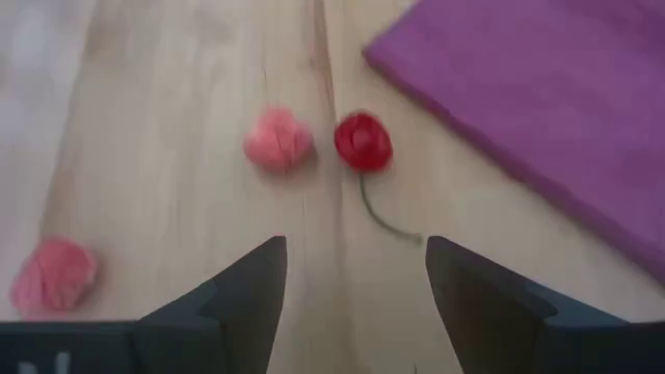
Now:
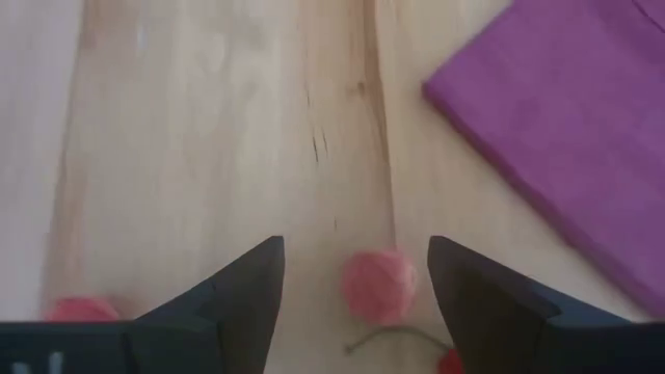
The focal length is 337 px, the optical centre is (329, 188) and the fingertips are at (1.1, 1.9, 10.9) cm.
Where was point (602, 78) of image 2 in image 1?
[527, 29]
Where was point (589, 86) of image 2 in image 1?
[516, 37]
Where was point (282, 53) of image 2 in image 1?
[244, 44]
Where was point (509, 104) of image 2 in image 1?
[440, 57]
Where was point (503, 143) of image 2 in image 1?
[436, 90]
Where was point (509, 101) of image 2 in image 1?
[440, 55]
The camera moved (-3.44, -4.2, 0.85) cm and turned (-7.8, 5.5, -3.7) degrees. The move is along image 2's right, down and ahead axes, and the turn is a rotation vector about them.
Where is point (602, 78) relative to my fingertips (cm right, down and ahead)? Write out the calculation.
Match in image 1: (527, 29)
Lens distortion: small
Without the rotation = (527, 29) rotated by (7.8, -5.5, 3.7) degrees = (509, -8)
Parallax in x = 509 - 602 = -93 px
Pixels from centre = 509 - 329 = 180 px
Depth = (focal length * move right - pixels from centre * move ahead) / parallax = (337 * (-3.44) - 180 * 0.85) / (-93) = (-1159.28 - 153) / (-93) = -1312.28 / (-93) = 14.1 cm
Right of the camera: about 11.6 cm
Down from the camera: about -4.7 cm
From the fingertips = (right, down, depth) - fingertips = (11.6, -4.7, 14.1) - (1.1, 1.9, 10.9) = (10.5, -6.6, 3.2) cm
If I closed now, would that point be between the fingertips? no
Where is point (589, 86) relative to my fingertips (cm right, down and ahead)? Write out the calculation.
Match in image 1: (516, 37)
Lens distortion: small
Without the rotation = (516, 37) rotated by (7.8, -5.5, 3.7) degrees = (498, -1)
Parallax in x = 498 - 589 = -91 px
Pixels from centre = 498 - 329 = 169 px
Depth = (focal length * move right - pixels from centre * move ahead) / parallax = (337 * (-3.44) - 169 * 0.85) / (-91) = (-1159.28 - 143.65) / (-91) = -1302.93 / (-91) = 14.3 cm
Right of the camera: about 11.2 cm
Down from the camera: about -4.4 cm
From the fingertips = (right, down, depth) - fingertips = (11.2, -4.4, 14.3) - (1.1, 1.9, 10.9) = (10.1, -6.3, 3.4) cm
If I closed now, would that point be between the fingertips? no
